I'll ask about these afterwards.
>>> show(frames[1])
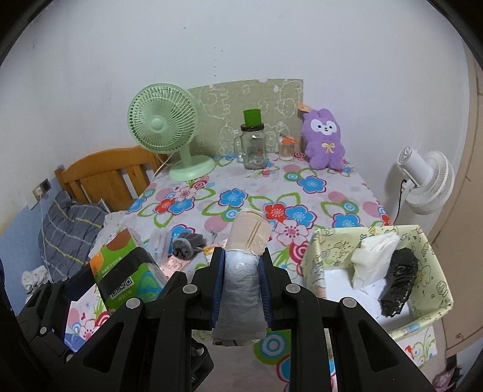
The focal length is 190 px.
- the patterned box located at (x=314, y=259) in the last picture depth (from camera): 19.7 centimetres.
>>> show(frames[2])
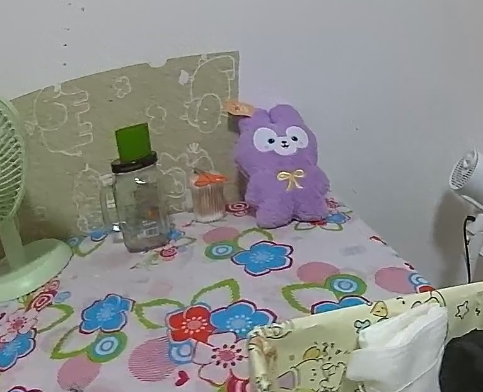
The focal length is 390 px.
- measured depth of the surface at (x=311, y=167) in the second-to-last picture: 56.4 centimetres.
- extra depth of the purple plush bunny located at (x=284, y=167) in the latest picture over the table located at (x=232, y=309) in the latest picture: 19.4 centimetres.
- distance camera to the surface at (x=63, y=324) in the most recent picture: 44.0 centimetres.
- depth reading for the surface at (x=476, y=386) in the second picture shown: 7.0 centimetres.
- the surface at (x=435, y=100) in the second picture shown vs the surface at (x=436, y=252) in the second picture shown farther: The surface at (x=436, y=252) in the second picture shown.
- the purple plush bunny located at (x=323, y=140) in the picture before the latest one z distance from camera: 51.6 centimetres.
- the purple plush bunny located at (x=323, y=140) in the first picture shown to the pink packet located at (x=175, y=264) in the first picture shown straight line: 53.2 centimetres.
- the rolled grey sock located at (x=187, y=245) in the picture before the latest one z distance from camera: 31.3 centimetres.
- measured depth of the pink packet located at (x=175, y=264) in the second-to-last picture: 32.0 centimetres.
